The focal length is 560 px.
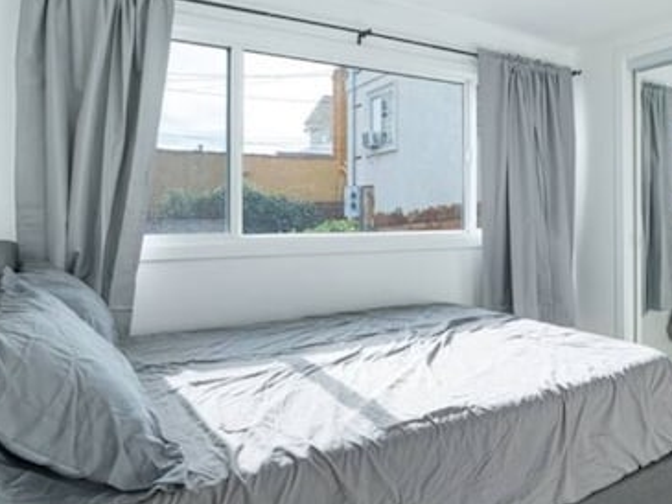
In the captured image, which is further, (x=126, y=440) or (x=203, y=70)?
(x=203, y=70)

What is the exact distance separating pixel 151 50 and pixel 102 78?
22 cm

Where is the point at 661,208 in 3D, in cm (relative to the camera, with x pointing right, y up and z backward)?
(208, 27, -329)

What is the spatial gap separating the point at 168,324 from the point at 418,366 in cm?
123

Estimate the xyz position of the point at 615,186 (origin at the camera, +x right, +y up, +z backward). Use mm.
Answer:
(1809, 419, -3369)

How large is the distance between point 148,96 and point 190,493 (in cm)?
173

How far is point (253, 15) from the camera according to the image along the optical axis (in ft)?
8.91

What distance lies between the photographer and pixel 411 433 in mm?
1442

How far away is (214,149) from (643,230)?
8.70 ft

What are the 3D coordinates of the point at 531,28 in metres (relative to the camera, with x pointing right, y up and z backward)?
(1.21, 1.39, -3.25)

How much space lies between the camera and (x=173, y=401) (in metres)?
1.72

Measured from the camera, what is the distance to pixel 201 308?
2717mm

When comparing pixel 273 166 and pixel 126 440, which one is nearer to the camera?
pixel 126 440

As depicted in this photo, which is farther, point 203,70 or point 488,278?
point 488,278

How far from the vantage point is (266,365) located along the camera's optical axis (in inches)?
80.5

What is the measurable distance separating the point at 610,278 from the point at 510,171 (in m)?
1.03

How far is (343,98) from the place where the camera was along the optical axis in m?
3.06

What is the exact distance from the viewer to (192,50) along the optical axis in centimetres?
272

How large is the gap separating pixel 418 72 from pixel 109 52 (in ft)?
5.22

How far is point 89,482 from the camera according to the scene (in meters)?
1.20

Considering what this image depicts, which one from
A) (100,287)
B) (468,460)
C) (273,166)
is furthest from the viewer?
(273,166)

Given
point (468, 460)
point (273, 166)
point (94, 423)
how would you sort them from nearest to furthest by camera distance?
point (94, 423) < point (468, 460) < point (273, 166)

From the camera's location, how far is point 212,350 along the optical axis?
2.24 metres
